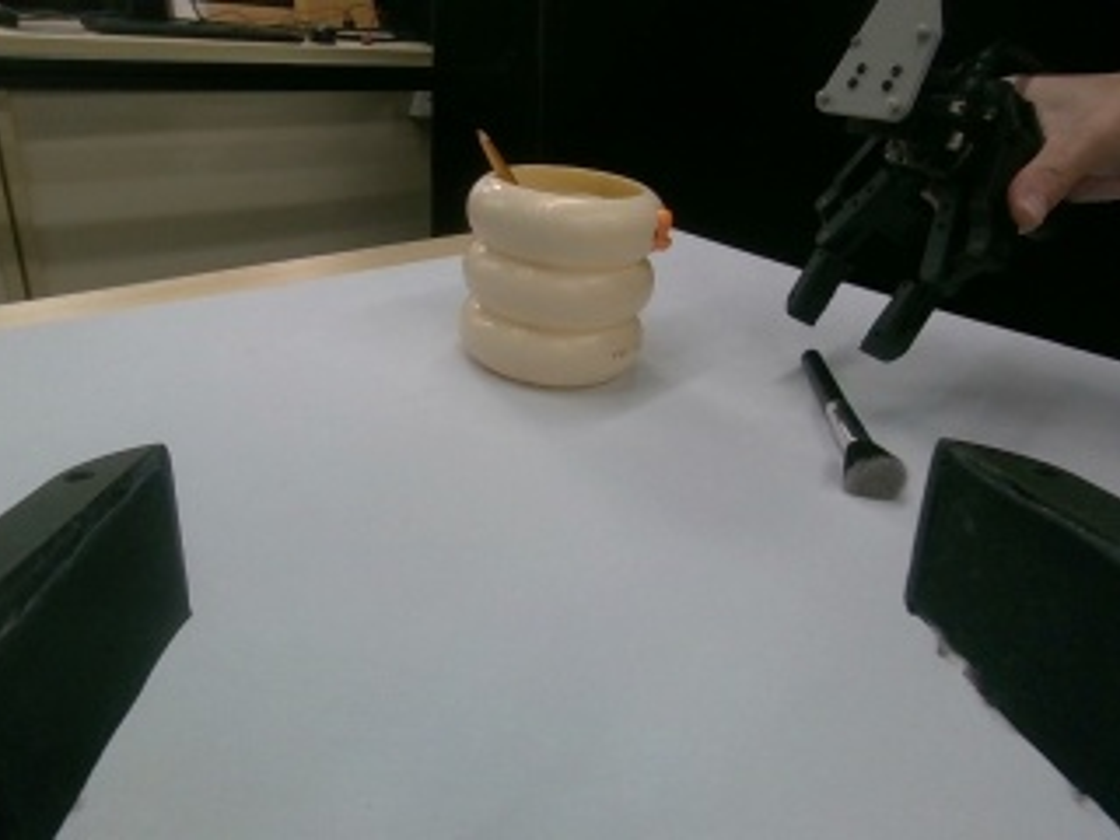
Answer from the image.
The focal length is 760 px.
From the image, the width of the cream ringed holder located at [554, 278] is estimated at 3.8 inches.
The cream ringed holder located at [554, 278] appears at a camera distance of 14.6 inches.
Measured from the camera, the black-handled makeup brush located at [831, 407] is 15.3 inches away.
